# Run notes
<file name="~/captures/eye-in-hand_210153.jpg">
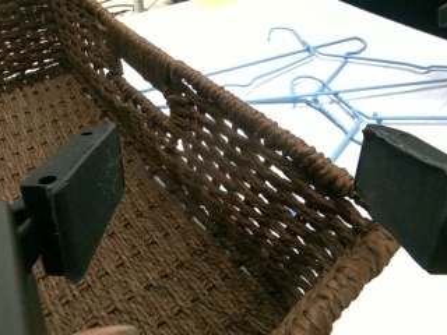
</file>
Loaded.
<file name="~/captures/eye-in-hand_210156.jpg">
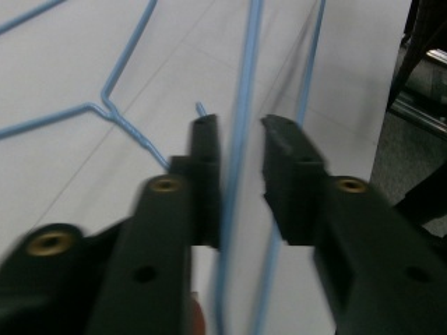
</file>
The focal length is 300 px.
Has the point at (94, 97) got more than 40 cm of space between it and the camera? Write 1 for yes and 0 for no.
0
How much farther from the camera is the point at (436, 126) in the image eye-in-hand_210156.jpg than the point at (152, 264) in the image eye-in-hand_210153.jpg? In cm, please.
86.4 cm
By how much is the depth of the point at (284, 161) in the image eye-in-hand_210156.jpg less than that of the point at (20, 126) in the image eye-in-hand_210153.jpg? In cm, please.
20.0 cm
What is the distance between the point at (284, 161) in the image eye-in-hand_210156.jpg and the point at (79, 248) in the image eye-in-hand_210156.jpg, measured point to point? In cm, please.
5.9 cm
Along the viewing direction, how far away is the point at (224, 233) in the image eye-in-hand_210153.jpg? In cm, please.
22.4 cm
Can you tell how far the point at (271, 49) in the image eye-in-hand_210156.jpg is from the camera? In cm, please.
29.3 cm
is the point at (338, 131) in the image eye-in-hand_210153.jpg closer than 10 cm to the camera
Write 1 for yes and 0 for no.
0
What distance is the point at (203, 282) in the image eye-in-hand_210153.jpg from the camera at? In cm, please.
20.4 cm
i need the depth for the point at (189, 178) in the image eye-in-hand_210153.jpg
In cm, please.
21.5 cm
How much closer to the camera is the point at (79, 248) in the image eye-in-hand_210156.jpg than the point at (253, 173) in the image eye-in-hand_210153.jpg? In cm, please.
10.3 cm
